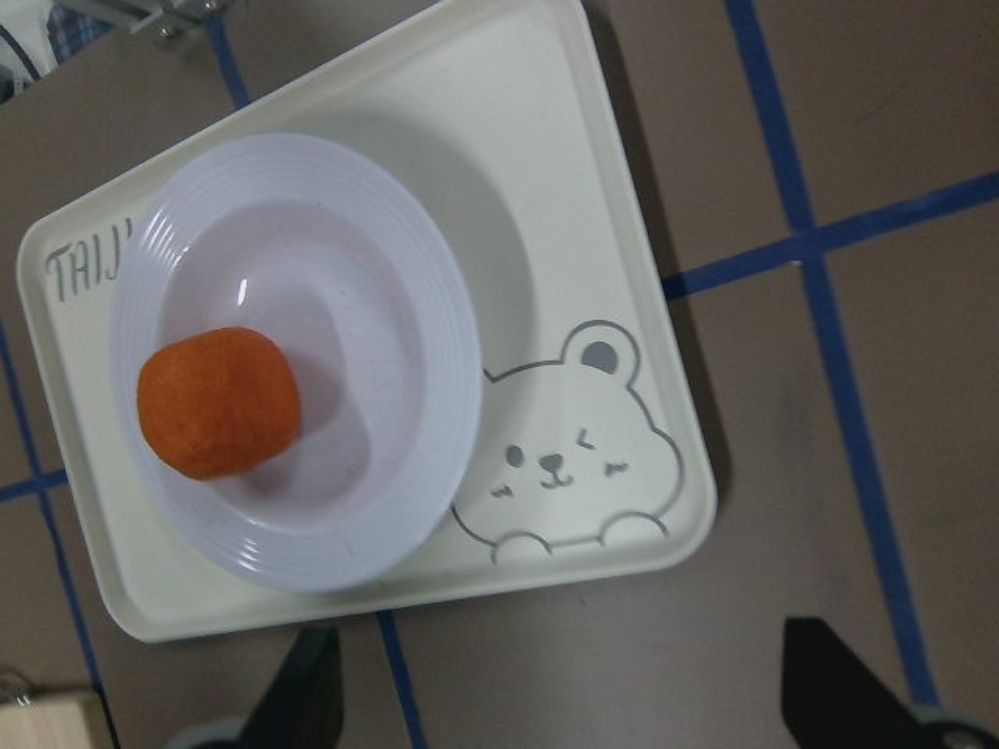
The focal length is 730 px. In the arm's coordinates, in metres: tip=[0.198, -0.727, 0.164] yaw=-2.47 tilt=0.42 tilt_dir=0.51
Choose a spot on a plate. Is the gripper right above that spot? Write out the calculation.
Plate: pixel (283, 234)
Where the gripper would land: (687, 490)
Offset right in the picture ~ -0.196 m
Offset up in the picture ~ 0.121 m
Picture right, in the arm's axes = (cos(yaw), sin(yaw)) = (cos(-2.47), sin(-2.47)) = (-0.783, -0.622)
Picture up, in the arm's axes = (-sin(yaw), cos(yaw)) = (0.622, -0.783)
Move = offset right * picture right + offset up * picture up = -0.196 * (-0.783, -0.622) + 0.121 * (0.622, -0.783) = (0.229, 0.027) m
Goal = tip + move = (0.198, -0.727) + (0.229, 0.027) = (0.427, -0.700) m
Length of the move = sqrt(0.229**2 + 0.027**2) = 0.231 m
Lined up (within 0.02 m)? 0.231 >= 0.02, so no
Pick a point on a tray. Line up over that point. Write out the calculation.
Tray: pixel (476, 100)
Where the gripper would land: (687, 490)
Offset right in the picture ~ -0.090 m
Offset up in the picture ~ 0.173 m
Picture right, in the arm's axes = (cos(yaw), sin(yaw)) = (cos(-2.47), sin(-2.47)) = (-0.783, -0.622)
Picture up, in the arm's axes = (-sin(yaw), cos(yaw)) = (0.622, -0.783)
Move = offset right * picture right + offset up * picture up = -0.090 * (-0.783, -0.622) + 0.173 * (0.622, -0.783) = (0.178, -0.079) m
Goal = tip + move = (0.198, -0.727) + (0.178, -0.079) = (0.376, -0.806) m
Length of the move = sqrt(0.178**2 + (-0.079)**2) = 0.195 m
Lined up before the move (within 0.02 m)? 0.195 >= 0.02, so no
